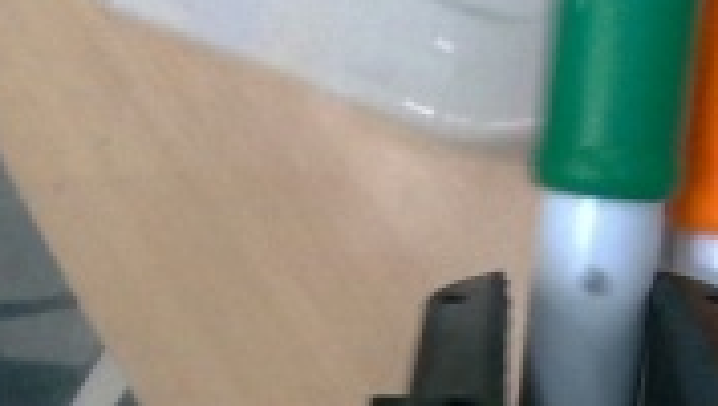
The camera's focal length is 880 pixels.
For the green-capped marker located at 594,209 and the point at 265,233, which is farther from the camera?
the point at 265,233
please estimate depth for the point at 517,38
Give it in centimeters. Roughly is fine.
17 centimeters
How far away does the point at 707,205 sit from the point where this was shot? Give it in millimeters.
94 millimeters
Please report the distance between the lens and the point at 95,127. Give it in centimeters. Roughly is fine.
23 centimeters
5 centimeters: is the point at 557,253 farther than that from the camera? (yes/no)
yes
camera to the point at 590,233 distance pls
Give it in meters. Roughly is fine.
0.09 meters
